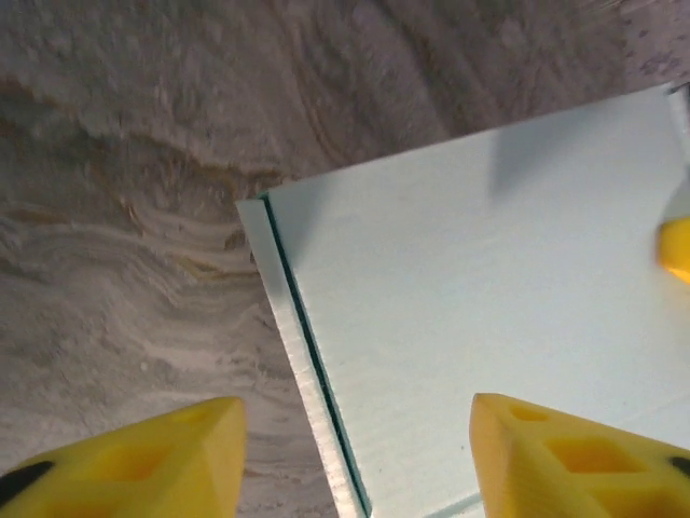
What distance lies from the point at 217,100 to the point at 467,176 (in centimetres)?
10.5

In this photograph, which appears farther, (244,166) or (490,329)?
(244,166)

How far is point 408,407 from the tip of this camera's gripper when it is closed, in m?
0.030

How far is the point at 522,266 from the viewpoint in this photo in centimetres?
12.8

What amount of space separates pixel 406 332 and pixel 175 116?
0.379 feet

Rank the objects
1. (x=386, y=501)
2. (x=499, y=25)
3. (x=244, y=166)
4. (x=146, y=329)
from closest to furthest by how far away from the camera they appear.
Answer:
1. (x=386, y=501)
2. (x=146, y=329)
3. (x=244, y=166)
4. (x=499, y=25)

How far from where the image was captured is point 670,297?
141mm

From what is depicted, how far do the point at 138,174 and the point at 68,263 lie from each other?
0.123ft

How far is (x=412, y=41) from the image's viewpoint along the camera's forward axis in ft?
0.853

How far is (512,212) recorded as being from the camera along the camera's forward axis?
12.8cm

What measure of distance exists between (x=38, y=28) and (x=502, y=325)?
0.168m

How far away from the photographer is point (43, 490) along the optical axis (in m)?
0.058

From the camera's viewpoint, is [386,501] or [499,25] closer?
[386,501]

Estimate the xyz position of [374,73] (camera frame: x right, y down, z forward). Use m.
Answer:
(0.014, -0.103, 0.234)

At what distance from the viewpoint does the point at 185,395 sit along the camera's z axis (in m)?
0.152

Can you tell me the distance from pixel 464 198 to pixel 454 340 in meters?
0.042

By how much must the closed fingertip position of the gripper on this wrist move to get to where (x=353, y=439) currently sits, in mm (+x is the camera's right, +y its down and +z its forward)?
(-1, 14, 22)

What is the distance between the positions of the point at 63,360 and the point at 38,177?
56 millimetres

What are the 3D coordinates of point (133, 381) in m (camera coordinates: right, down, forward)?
(-0.072, 0.041, 0.140)

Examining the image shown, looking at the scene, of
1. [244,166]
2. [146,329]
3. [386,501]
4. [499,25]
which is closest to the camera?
[386,501]

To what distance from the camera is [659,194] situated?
0.457 ft

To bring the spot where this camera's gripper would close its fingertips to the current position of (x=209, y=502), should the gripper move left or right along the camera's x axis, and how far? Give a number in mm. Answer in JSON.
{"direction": "left", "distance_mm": 26}

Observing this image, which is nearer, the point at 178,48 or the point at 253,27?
the point at 178,48

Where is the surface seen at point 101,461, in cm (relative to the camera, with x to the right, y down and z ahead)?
(-4.0, 3.2, 6.7)

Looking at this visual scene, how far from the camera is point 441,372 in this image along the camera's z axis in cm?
12.1

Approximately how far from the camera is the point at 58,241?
0.129 metres

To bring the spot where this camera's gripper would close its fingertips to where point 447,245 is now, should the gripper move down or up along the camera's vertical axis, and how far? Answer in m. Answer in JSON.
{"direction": "up", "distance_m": 0.039}
